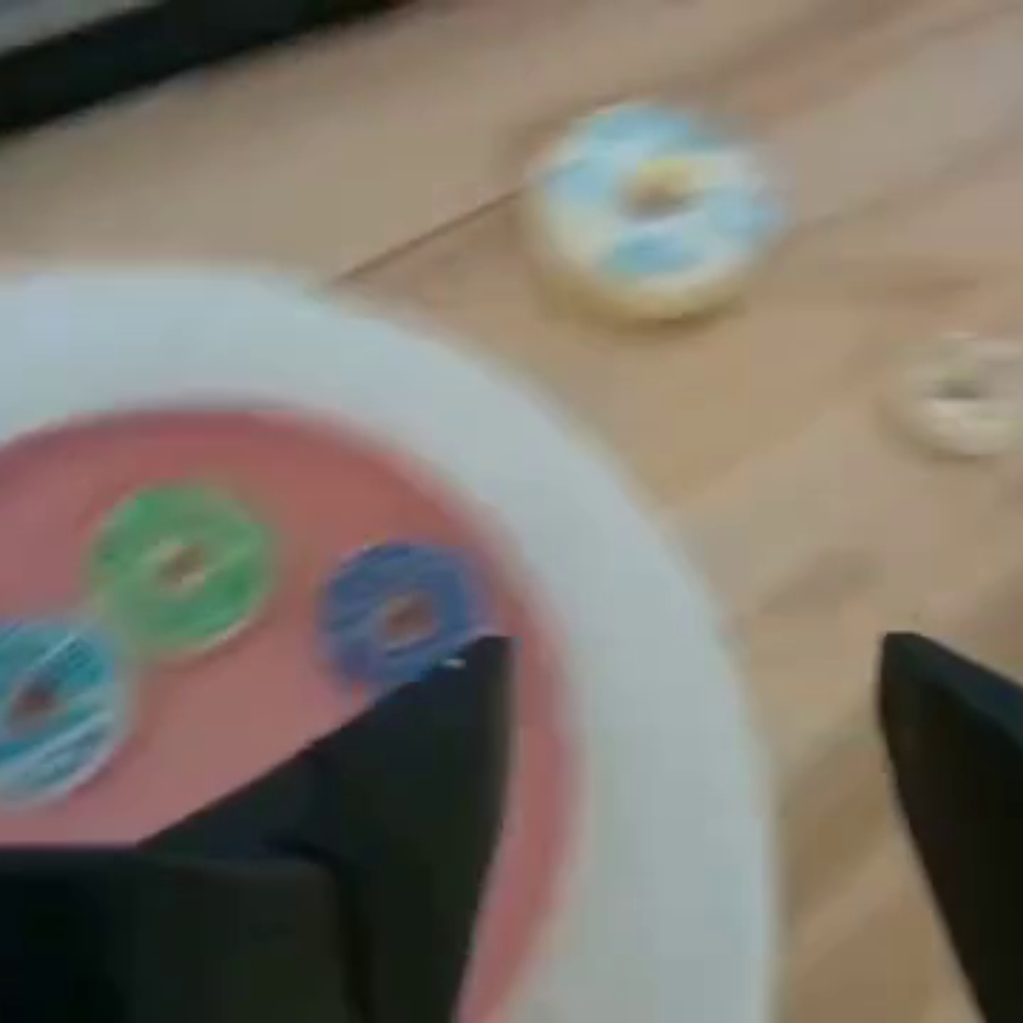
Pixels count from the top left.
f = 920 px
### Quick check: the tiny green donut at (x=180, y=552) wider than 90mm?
No.

